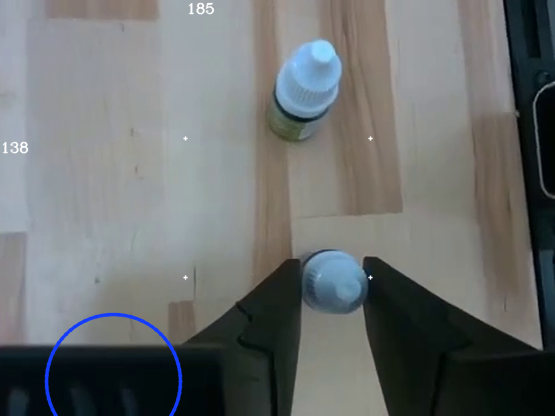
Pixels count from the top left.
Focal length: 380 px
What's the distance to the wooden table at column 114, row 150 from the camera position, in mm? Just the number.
133
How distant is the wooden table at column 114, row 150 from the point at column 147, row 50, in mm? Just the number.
38
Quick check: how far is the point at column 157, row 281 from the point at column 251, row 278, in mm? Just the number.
32
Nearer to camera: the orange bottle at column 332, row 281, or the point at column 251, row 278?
orange bottle at column 332, row 281
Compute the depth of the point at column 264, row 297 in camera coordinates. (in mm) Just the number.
78
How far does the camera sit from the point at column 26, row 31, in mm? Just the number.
134
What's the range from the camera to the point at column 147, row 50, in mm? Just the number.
137
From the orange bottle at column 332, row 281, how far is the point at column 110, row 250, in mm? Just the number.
79
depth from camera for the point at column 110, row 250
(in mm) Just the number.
129
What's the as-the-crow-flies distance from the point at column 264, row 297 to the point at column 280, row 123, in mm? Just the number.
69
